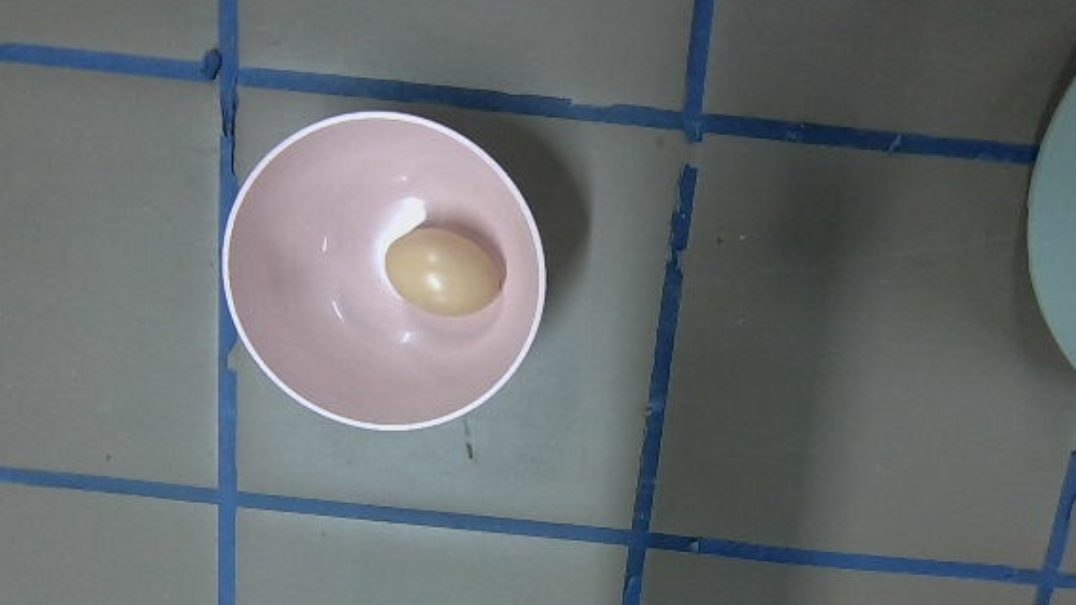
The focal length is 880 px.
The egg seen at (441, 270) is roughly 59 millimeters across.
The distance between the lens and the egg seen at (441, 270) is 435 millimeters.
